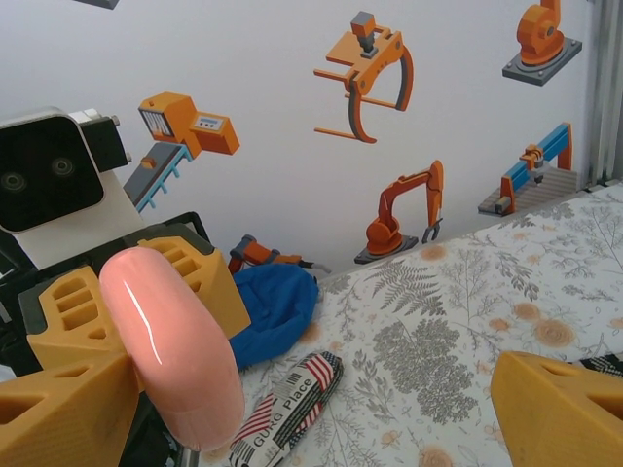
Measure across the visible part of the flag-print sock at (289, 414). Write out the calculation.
Actual size ~ 6.4 cm
Edge pixels: (265, 395), (307, 429)
Size in pixels = sqrt((307 - 265)**2 + (429 - 395)**2) = 54 px
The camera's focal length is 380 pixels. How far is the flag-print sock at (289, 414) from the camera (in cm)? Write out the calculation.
Distance from the camera = focal length * actual size / size in pixels = 380 * 6.4 / 54 = 45.0 cm
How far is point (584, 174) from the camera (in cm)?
69.8
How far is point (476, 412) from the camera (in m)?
0.39
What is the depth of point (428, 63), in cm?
57.3
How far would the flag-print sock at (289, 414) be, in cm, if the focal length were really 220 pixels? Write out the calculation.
Distance from the camera = focal length * actual size / size in pixels = 220 * 6.4 / 54 = 26.1 cm
